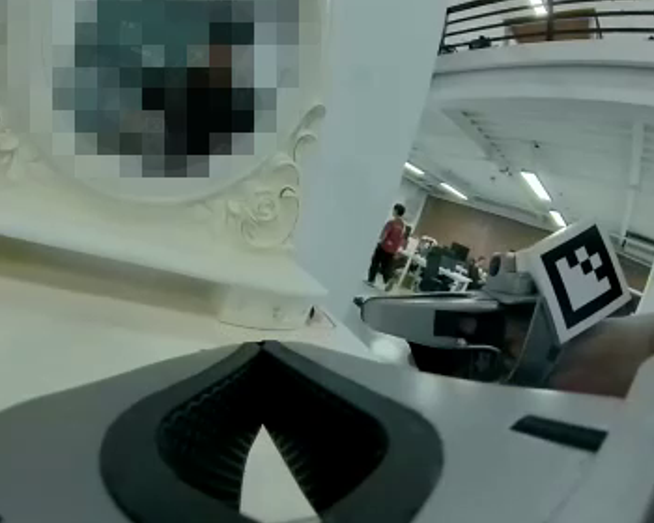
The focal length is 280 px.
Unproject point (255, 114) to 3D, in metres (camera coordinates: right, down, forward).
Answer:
(-0.120, -0.261, 0.446)

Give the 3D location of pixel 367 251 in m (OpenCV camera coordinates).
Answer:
(0.110, -0.027, 0.790)

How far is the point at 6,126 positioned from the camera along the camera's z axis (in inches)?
8.25

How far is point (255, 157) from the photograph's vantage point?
46.7cm

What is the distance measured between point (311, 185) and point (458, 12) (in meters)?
3.798

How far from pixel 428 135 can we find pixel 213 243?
13.807ft

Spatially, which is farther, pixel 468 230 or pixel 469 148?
pixel 468 230

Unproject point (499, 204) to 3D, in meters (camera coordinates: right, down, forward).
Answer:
(3.323, -0.963, 5.178)

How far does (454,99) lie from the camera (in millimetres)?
2676

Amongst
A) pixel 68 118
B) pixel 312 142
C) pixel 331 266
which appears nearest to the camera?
pixel 68 118

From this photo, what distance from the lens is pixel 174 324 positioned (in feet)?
1.258

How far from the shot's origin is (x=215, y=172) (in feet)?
1.435

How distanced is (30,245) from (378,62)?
786 millimetres

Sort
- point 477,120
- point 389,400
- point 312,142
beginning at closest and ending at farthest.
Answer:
1. point 389,400
2. point 312,142
3. point 477,120

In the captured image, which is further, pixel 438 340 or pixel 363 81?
pixel 363 81

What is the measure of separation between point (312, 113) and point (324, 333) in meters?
0.425

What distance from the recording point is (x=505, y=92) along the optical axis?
2.222 m

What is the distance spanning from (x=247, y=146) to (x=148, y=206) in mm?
204

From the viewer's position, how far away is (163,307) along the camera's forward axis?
1.313ft

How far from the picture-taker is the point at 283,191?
530mm

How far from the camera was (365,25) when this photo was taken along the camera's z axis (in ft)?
1.640

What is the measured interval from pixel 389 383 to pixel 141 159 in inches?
18.58
